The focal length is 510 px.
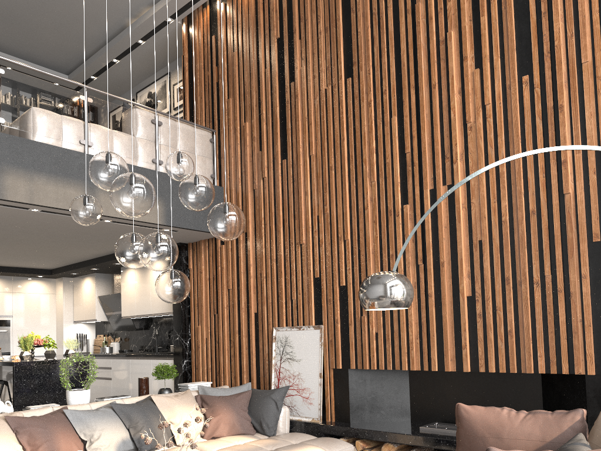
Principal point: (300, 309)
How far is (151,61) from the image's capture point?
8.11m

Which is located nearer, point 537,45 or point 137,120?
point 537,45

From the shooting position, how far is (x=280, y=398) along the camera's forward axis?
523cm

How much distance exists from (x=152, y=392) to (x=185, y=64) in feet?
15.0

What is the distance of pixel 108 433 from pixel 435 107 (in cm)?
396

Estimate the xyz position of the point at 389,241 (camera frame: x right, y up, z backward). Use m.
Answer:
(0.84, 0.64, -4.83)

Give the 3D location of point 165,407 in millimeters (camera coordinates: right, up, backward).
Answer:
(-1279, -931, -4879)

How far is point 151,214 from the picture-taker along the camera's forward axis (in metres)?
5.67

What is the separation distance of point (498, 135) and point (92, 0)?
19.3ft

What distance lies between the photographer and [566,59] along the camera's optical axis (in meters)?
3.84

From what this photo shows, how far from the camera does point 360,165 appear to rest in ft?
16.7

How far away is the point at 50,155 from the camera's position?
4886 millimetres

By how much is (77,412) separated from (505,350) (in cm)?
354

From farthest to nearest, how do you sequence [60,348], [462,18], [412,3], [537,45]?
[60,348]
[412,3]
[462,18]
[537,45]

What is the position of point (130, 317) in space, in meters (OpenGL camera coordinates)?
(-2.67, -0.13, -8.08)

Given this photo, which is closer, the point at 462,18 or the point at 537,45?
the point at 537,45

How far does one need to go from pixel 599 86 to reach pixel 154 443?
4.49 metres

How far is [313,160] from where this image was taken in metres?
5.48

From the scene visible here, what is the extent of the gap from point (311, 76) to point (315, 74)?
61 millimetres

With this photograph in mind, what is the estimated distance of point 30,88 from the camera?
4.86 meters

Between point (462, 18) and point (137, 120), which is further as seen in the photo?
point (137, 120)

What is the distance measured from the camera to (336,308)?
17.2 ft

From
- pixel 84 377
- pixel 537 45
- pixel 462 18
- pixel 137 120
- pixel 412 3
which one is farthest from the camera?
pixel 84 377
